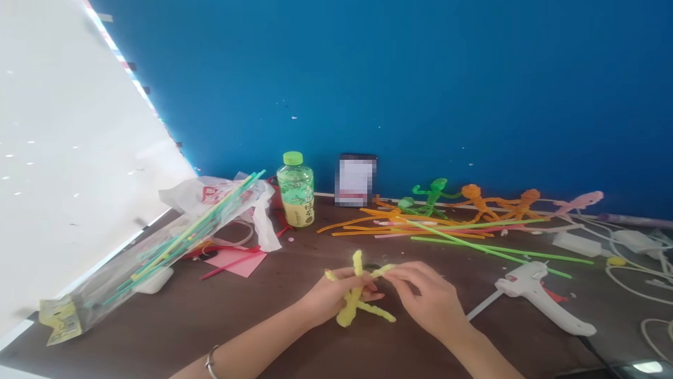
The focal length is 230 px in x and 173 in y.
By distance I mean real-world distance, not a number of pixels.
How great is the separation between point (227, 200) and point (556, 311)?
55.9cm

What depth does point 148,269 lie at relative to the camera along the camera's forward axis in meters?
0.328

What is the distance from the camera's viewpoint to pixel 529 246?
1.512 ft

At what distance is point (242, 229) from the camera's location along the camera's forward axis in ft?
1.486

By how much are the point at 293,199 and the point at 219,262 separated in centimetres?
20.4

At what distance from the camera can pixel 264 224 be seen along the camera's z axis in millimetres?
369

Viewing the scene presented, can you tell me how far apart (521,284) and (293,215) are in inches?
15.53

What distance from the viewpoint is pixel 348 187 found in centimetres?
49.0

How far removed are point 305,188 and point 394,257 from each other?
9.19 inches

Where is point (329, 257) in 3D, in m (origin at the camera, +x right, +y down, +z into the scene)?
(-0.015, 0.168, 0.409)

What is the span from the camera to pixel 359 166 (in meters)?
0.477

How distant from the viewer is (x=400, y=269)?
0.923 ft

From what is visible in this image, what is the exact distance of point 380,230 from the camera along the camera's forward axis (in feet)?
1.530

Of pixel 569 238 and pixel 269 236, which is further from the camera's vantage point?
pixel 569 238

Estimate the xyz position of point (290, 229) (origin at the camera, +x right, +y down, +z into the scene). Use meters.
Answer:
(-0.097, 0.112, 0.458)

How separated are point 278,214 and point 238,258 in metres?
0.145

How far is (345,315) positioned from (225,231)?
31.2 centimetres

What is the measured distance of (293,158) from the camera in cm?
35.2

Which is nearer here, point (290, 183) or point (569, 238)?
point (290, 183)

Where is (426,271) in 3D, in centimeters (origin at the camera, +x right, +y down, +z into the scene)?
(10.5, 13.0, 27.2)
